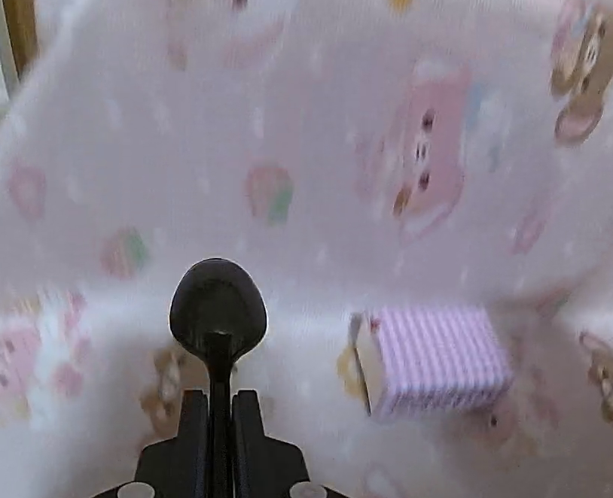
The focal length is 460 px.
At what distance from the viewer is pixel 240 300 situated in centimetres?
14.1

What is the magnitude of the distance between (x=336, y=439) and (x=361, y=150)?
135mm

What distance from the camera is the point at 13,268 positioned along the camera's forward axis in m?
0.206

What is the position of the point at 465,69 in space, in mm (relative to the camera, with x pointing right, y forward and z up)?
(74, 190, 80)

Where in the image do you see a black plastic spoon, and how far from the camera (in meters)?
[218,310], 0.139 meters

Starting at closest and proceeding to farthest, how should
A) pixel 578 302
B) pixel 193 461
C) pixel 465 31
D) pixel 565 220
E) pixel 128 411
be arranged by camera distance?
pixel 193 461
pixel 465 31
pixel 128 411
pixel 565 220
pixel 578 302

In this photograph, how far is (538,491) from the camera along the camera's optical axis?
189 mm

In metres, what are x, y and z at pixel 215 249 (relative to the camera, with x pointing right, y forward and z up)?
(-0.047, 0.235, 0.000)

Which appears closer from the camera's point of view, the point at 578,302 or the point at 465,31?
the point at 465,31

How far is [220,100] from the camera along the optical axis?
19.1 centimetres

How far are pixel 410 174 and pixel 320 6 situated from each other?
89 mm

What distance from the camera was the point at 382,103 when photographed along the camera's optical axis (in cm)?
19.8

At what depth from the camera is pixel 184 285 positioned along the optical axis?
144 millimetres

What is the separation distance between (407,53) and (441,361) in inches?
5.49

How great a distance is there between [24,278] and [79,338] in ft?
0.153

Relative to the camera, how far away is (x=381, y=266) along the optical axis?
0.249 m

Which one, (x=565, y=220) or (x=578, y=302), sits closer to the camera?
(x=565, y=220)

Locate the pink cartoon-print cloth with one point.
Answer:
[291, 122]

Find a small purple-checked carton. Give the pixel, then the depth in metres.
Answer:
(438, 359), 0.209 metres

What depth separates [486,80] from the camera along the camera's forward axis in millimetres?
193
